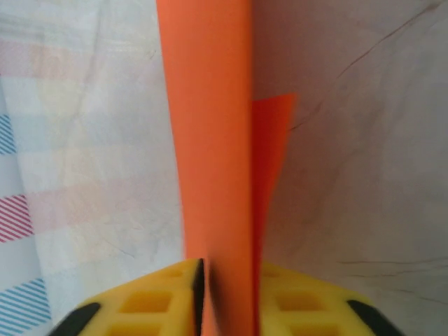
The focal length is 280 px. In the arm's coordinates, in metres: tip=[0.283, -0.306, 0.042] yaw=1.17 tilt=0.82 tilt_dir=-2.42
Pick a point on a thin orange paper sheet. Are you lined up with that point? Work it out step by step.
Thin orange paper sheet: at (206, 35)
Going straight down, the gripper lands at: (222, 272)
Error right in the picture ≈ -0.014 m
Error up in the picture ≈ 0.081 m
Picture right, in the arm's axes = (cos(yaw), sin(yaw)) = (cos(1.17), sin(1.17)) = (0.390, 0.921)
Picture up, in the arm's axes = (-sin(yaw), cos(yaw)) = (-0.921, 0.390)
Move = error right × picture right + error up × picture up = -0.014 × (0.390, 0.921) + 0.081 × (-0.921, 0.390) = (-0.080, 0.019) m
Goal = tip + move = (0.283, -0.306) + (-0.080, 0.019) = (0.203, -0.287) m
Distance to move = √((-0.080)² + 0.019²) = 0.082 m
Lined up (within 0.02 m)? 0.082 ≥ 0.02, so no
